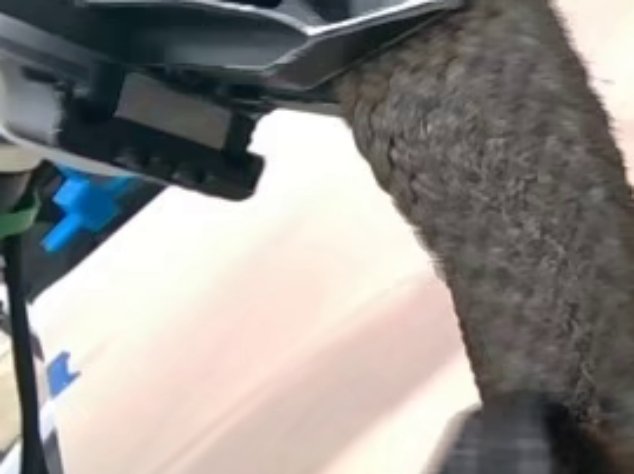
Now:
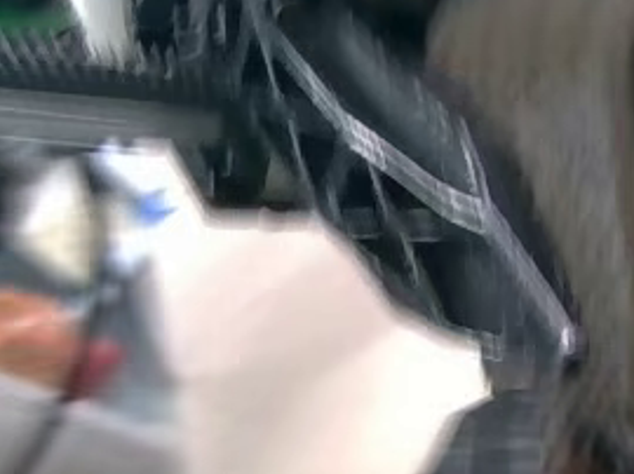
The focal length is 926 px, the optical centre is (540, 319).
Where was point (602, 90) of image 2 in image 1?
moved
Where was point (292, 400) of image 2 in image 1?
out of view
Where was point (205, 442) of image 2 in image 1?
out of view
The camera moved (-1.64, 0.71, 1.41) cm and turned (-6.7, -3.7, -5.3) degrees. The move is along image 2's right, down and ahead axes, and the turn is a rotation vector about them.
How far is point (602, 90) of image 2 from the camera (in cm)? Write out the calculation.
In image 1: it moved, so can't triangulate
Estimated depth ~ 10.4 cm
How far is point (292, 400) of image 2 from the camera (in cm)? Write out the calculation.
In image 1: out of view, so can't triangulate
Estimated depth ~ 34.7 cm
